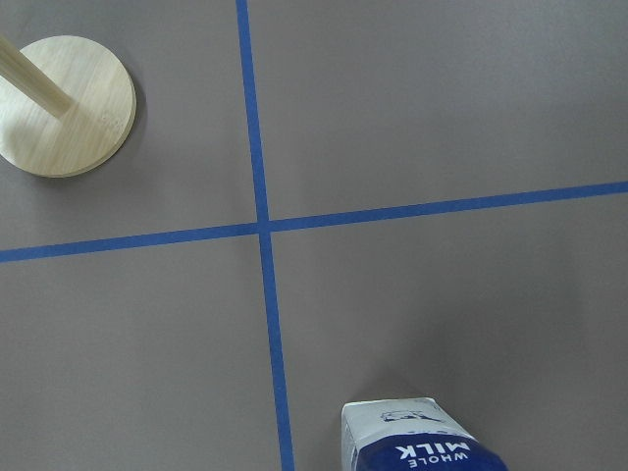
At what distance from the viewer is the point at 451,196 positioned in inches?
15.53

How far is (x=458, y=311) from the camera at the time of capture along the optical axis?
38.0 centimetres

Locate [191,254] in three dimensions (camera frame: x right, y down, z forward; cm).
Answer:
(-10.3, 1.4, 38.5)

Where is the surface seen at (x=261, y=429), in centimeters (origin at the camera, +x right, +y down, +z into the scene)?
(-4.2, 15.3, 36.5)

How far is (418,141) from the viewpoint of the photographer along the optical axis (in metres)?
0.402

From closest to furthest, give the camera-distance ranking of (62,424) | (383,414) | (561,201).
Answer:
(383,414)
(62,424)
(561,201)

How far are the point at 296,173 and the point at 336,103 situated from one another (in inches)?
2.87

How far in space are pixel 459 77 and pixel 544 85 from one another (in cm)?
7.6

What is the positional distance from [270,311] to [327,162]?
0.137 metres

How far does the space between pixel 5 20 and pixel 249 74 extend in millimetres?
233

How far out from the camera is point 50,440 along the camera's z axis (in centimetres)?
36.2

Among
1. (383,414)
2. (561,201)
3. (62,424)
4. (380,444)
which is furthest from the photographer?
(561,201)

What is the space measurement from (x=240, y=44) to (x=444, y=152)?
207 mm

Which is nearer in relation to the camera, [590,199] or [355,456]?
[355,456]

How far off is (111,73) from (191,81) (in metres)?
0.068

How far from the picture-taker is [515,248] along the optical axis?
0.388 meters

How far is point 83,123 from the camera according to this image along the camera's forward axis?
390 millimetres

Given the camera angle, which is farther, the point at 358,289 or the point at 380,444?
the point at 358,289

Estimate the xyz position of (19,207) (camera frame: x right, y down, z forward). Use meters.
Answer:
(-0.253, -0.026, 0.390)

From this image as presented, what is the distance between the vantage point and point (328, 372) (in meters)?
0.372

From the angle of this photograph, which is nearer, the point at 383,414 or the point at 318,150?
the point at 383,414

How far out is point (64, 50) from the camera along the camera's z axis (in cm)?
39.8

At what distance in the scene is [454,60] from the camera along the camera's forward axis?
413mm
